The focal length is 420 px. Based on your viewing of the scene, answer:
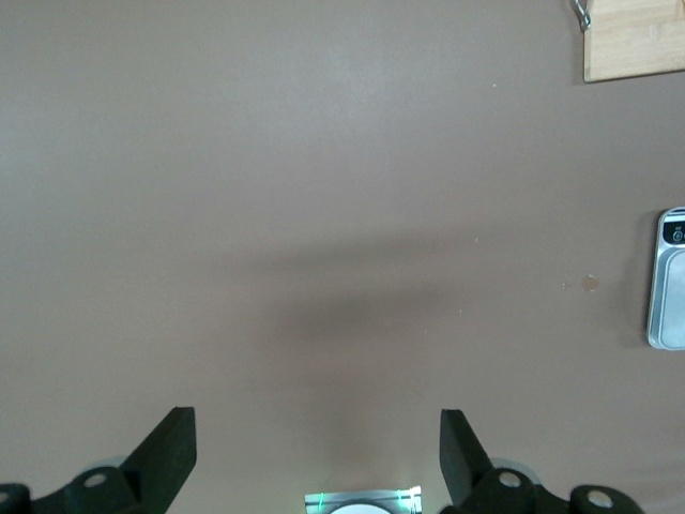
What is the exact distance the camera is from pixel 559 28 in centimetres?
50.8

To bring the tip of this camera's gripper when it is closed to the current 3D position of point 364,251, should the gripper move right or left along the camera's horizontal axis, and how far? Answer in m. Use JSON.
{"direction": "right", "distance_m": 0.036}

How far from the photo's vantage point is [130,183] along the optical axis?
1.871 feet

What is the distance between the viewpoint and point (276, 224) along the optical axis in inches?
22.81

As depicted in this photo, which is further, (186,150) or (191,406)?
(191,406)

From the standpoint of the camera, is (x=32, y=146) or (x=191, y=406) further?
(x=191, y=406)

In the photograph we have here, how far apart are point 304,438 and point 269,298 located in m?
0.243

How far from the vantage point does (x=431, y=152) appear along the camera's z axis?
1.804ft

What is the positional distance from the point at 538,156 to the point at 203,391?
0.598 m

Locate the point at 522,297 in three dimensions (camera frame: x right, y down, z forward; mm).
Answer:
(255, 51, 596)

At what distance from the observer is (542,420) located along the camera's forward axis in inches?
25.39

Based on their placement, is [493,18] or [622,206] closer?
[493,18]

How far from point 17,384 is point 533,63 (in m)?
0.892

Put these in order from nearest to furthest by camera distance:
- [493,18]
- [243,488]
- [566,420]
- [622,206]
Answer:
1. [493,18]
2. [622,206]
3. [566,420]
4. [243,488]

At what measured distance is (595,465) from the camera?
66.3cm

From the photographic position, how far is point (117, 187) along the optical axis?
22.54 inches

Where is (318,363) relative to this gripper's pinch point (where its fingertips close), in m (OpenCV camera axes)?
(-0.031, 0.093, 0.467)

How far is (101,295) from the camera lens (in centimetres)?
61.3

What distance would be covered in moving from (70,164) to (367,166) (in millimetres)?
409

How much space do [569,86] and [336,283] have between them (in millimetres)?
400

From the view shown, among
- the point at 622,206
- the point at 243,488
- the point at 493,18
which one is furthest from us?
the point at 243,488

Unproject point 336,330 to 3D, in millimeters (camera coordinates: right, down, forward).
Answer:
(-14, 102, 617)

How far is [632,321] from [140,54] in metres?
0.772

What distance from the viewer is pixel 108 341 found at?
2.073 feet

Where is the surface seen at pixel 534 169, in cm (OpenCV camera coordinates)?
(25.2, -12.3, 55.1)

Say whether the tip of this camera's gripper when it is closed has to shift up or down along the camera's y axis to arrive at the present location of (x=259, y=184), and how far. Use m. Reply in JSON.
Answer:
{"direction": "up", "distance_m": 0.167}

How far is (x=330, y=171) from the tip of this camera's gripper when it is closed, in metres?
0.436
